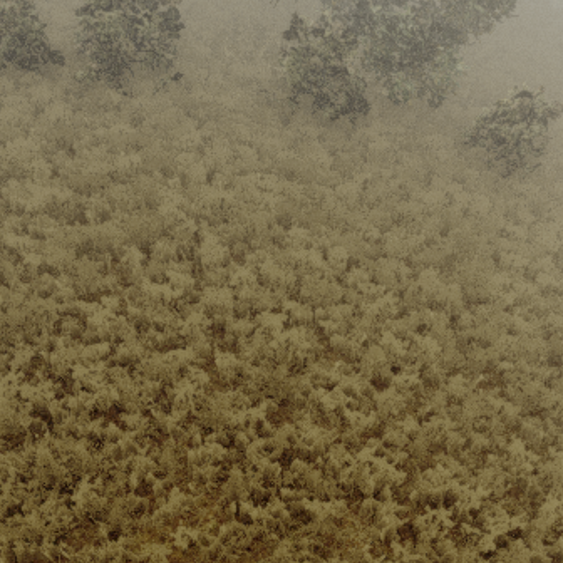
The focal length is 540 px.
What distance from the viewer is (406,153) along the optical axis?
16.4 meters

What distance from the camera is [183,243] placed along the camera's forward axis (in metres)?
11.5

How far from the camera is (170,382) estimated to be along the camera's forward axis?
28.4 ft

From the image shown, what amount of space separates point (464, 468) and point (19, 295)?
24.4 ft

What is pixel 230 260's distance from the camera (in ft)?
36.4

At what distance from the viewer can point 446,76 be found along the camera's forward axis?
650 inches

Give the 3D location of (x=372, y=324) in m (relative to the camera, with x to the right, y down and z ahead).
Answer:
(1.73, 0.82, 9.79)

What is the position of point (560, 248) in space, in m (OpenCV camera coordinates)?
(7.14, -0.83, 13.06)

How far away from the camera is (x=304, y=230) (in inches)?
484

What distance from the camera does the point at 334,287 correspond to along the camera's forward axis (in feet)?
33.2

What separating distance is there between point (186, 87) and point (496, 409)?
47.2ft

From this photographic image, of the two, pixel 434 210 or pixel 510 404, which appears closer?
pixel 510 404

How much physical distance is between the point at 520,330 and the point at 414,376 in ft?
10.2

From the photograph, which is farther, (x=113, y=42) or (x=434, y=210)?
(x=113, y=42)

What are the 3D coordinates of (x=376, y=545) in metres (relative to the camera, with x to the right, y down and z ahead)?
(1.27, 3.56, 6.66)

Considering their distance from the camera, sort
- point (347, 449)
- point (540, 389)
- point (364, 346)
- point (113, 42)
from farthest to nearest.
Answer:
point (113, 42) > point (364, 346) > point (540, 389) > point (347, 449)

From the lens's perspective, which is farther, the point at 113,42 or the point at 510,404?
the point at 113,42

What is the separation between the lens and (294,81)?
53.9 ft

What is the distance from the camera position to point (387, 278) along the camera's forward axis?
11.2 metres

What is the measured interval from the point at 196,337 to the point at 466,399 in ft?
15.7

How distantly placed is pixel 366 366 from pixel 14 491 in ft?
17.5

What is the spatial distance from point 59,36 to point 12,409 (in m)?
14.2

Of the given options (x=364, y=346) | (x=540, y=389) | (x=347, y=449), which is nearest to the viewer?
(x=347, y=449)
